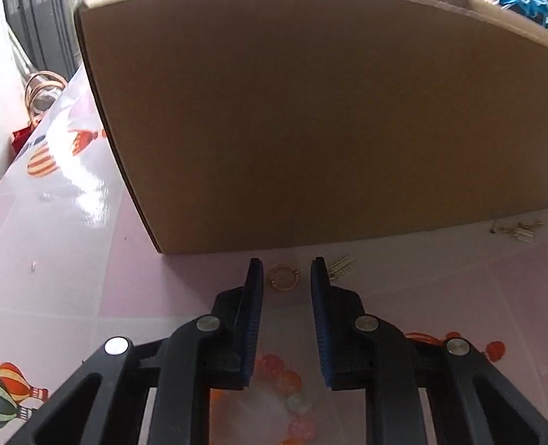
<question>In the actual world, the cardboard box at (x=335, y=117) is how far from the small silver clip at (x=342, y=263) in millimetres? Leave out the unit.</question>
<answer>75</answer>
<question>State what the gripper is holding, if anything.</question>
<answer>The gripper isn't holding anything; its fingers are open on either side of a small ring.</answer>
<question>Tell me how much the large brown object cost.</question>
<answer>The photo can't show what the large brown object cost.</answer>
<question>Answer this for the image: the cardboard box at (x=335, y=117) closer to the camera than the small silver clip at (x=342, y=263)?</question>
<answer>Yes.</answer>
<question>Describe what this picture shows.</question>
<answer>A black two-fingered gripper reaches over a pale, shiny patterned surface toward a small ring, with a large brown box-like object standing behind it and a few small metallic items nearby.</answer>
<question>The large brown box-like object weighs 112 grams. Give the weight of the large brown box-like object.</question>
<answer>112 grams</answer>
